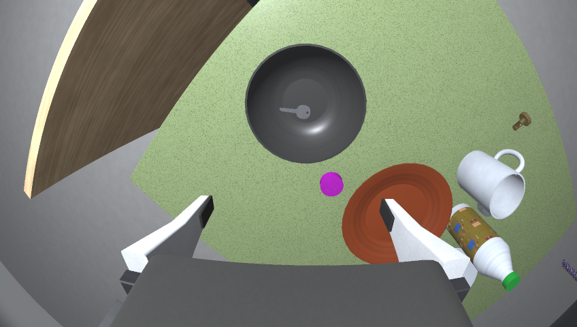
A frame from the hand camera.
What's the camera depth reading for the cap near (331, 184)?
427 mm.

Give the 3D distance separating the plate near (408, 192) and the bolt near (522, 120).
286 mm.

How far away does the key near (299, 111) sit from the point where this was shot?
396 mm.

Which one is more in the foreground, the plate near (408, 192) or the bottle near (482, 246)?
The bottle.

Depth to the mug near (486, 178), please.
338 mm.

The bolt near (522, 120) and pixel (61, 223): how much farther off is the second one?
1144 mm.

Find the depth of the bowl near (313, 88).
388 mm.

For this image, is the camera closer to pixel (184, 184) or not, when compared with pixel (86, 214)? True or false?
True.

